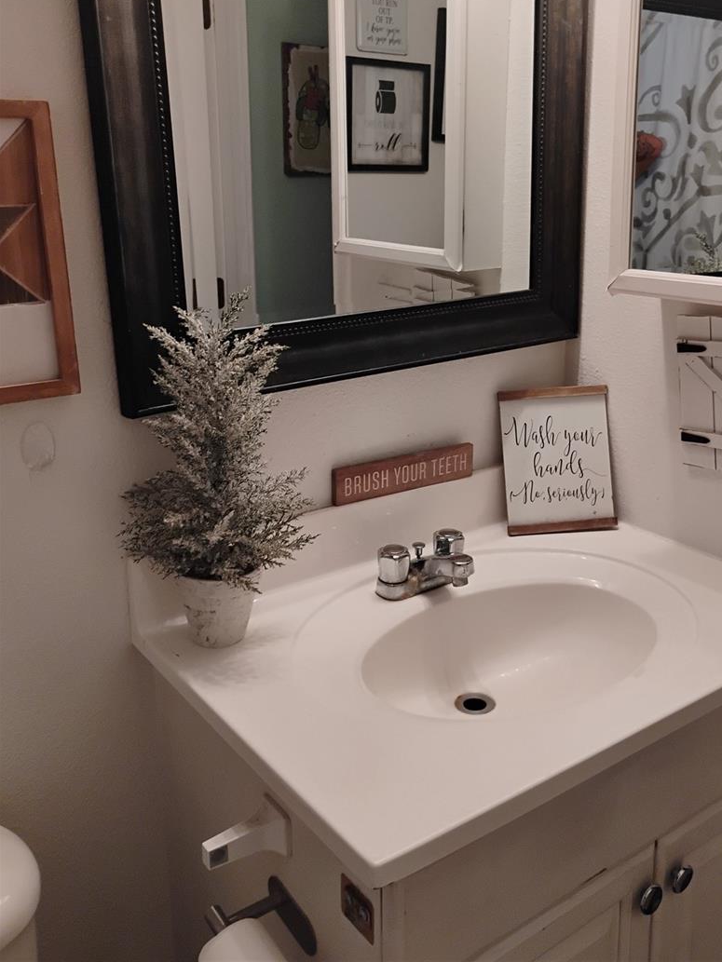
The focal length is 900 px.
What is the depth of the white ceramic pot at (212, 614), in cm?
119.6
